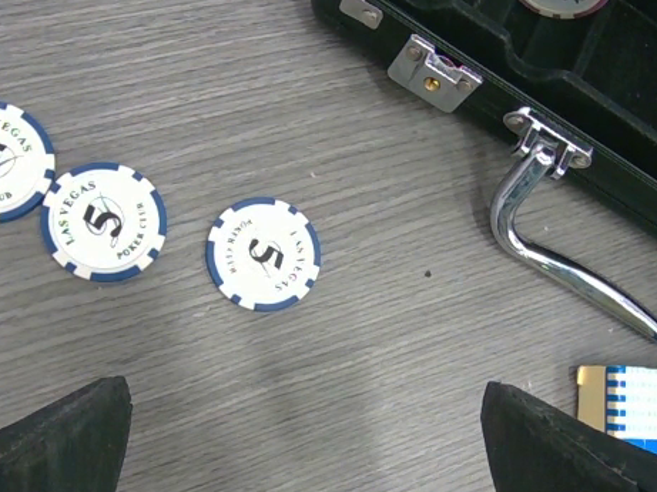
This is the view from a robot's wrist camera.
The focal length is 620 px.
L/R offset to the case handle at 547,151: Right by 3.3 in
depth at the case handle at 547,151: 8.4 in
